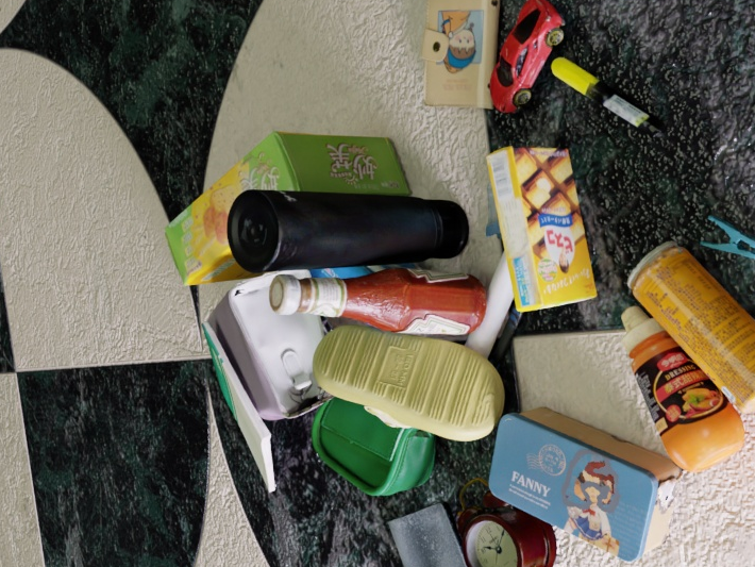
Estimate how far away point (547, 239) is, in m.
0.84
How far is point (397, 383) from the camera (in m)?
0.91
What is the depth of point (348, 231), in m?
0.86
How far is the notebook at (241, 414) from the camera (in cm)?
111.7
